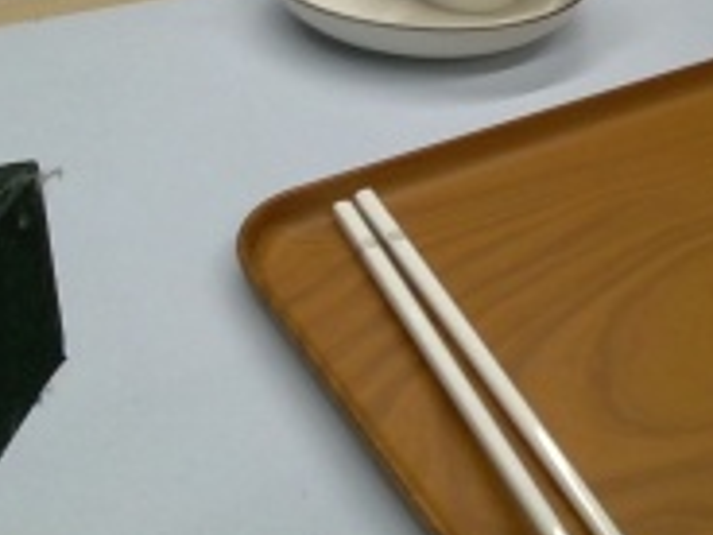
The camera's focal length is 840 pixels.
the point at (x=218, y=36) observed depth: 44.3cm
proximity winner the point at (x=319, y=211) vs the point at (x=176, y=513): the point at (x=176, y=513)
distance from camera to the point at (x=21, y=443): 24.2cm
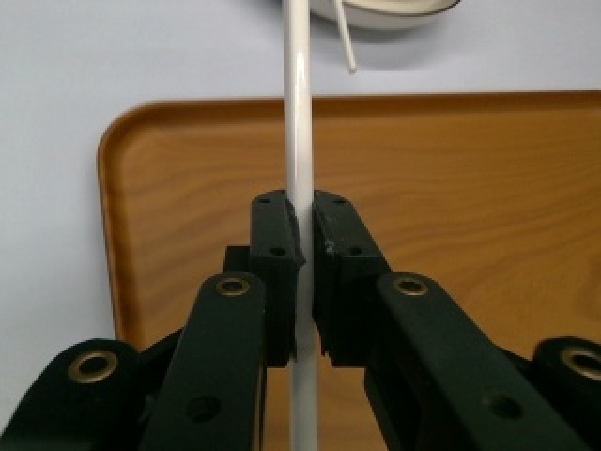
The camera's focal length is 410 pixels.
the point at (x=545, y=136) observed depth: 29.2cm
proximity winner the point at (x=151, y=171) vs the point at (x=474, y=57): the point at (x=151, y=171)
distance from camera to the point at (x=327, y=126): 23.1cm
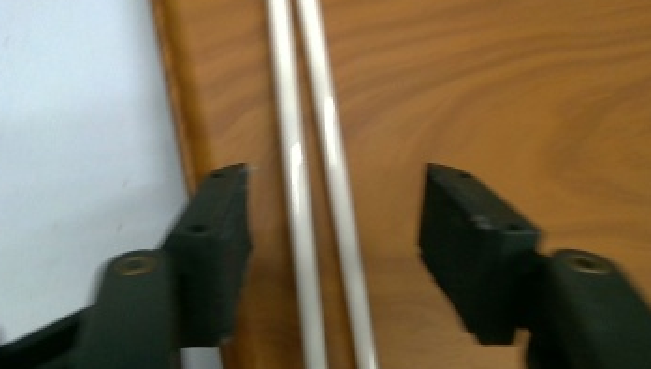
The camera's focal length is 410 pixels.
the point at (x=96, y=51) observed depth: 12.8cm
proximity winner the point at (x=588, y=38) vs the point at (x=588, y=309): the point at (x=588, y=309)
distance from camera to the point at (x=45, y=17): 12.7cm
